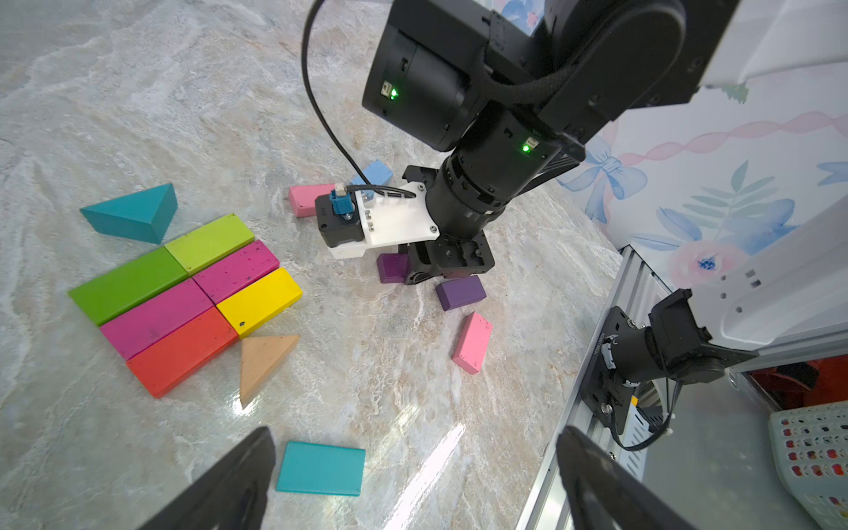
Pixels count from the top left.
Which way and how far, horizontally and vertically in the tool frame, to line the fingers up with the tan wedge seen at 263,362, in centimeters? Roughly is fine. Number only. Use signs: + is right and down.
-11, 7
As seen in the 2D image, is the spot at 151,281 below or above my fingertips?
above
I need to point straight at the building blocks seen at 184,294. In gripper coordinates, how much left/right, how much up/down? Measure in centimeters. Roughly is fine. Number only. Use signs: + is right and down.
-18, 3
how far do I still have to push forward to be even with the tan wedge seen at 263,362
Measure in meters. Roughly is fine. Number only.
0.11
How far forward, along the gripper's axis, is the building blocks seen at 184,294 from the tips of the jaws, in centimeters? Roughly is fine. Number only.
13
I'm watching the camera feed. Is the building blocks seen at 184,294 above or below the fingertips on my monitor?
above
